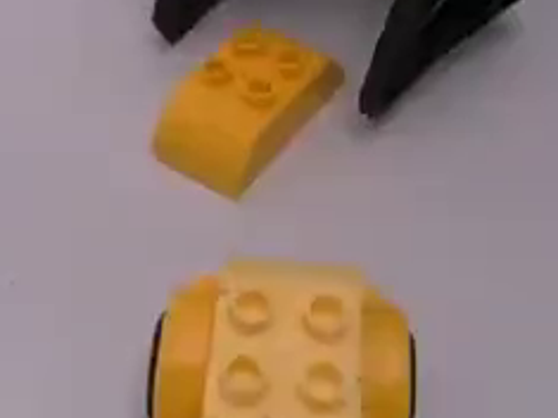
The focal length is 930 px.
The span of the block seen at 257,93 from edge to edge is 3.5 cm.
The block seen at 257,93 sits 27.5 cm from the camera.
At its longest, the block seen at 257,93 measures roughly 5.4 cm.
